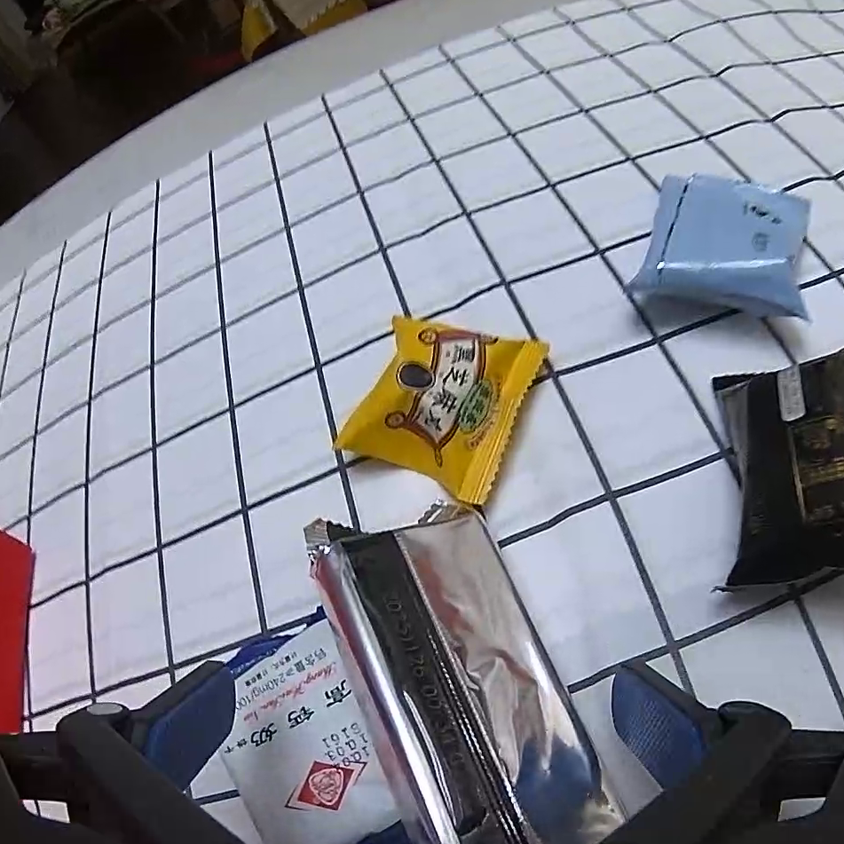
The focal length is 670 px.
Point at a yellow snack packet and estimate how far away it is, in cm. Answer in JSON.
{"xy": [438, 414], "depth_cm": 19.1}
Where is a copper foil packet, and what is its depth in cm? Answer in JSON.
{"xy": [483, 747], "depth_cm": 13.9}
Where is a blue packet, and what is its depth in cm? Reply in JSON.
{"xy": [724, 242], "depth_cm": 18.8}
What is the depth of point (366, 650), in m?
0.153
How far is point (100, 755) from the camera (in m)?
0.079
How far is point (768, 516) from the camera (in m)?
0.146
